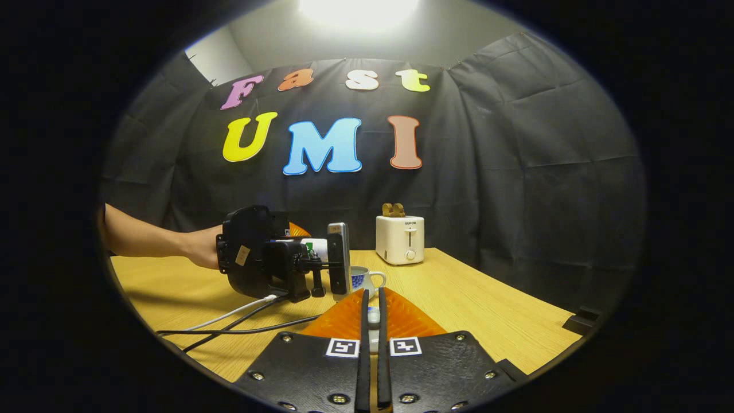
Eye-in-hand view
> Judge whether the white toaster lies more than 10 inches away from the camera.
Yes
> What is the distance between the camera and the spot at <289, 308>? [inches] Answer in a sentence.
The z-distance from the camera to the spot at <289, 308> is 9.4 inches.
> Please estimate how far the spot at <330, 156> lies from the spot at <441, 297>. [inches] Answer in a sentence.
The vector from the spot at <330, 156> to the spot at <441, 297> has a length of 27.2 inches.
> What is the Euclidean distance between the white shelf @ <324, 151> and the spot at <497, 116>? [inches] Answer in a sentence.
This image doesn't seem to have a white shelf in it.
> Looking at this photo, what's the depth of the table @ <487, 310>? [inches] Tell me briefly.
The table @ <487, 310> appears at a camera distance of 8.1 inches.
